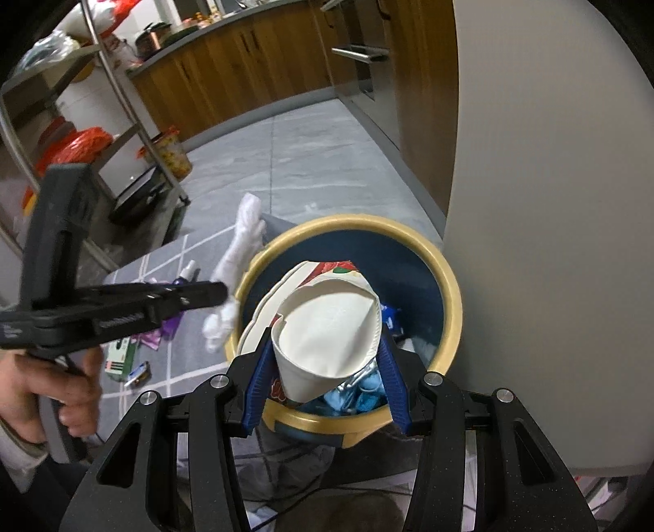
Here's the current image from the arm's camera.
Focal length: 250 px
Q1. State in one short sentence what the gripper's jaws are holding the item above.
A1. The item is held above a dark blue bin with a yellow rim.

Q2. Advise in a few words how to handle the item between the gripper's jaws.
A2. Grip lightly; it crushes easily.

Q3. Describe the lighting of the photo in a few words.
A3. Fairly even, soft indoor light.

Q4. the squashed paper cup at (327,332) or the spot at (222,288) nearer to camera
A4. squashed paper cup at (327,332)

